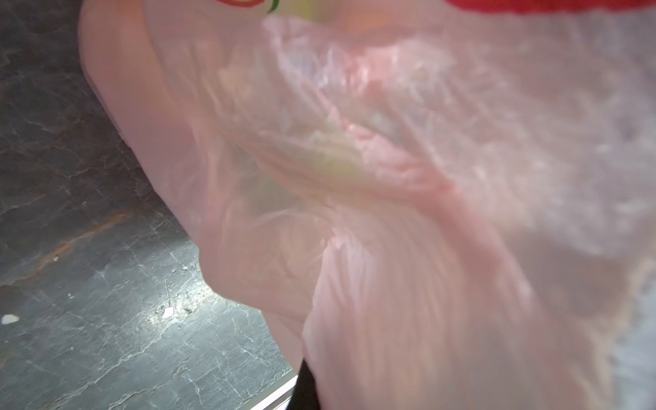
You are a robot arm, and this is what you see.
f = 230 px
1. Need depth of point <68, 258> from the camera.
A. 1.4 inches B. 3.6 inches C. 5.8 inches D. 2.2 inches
C. 5.8 inches
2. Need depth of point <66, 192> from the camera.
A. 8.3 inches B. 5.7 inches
B. 5.7 inches
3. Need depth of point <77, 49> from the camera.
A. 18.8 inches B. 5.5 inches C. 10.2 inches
B. 5.5 inches
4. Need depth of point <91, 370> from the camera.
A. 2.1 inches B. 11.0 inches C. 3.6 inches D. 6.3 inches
D. 6.3 inches
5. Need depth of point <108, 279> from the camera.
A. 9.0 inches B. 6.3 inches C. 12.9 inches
B. 6.3 inches
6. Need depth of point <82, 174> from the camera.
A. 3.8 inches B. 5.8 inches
B. 5.8 inches
